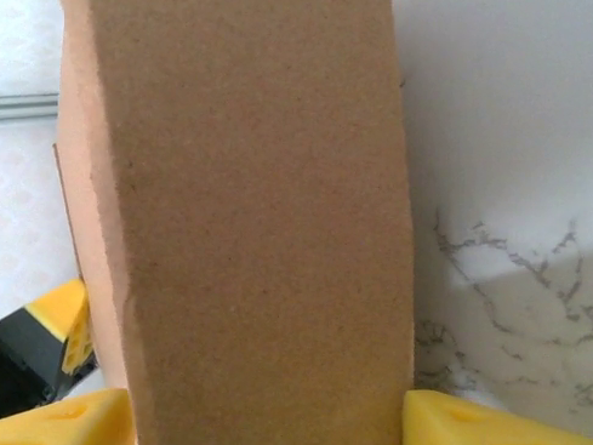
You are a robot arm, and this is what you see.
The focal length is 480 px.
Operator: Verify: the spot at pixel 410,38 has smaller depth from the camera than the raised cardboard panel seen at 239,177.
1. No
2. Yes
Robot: 1. No
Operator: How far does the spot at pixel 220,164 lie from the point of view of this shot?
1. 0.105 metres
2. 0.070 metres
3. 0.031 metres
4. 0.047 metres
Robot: 2. 0.070 metres
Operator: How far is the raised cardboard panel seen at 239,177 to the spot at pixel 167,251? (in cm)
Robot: 1.5 centimetres
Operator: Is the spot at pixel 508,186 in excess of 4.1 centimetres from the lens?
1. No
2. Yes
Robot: 2. Yes
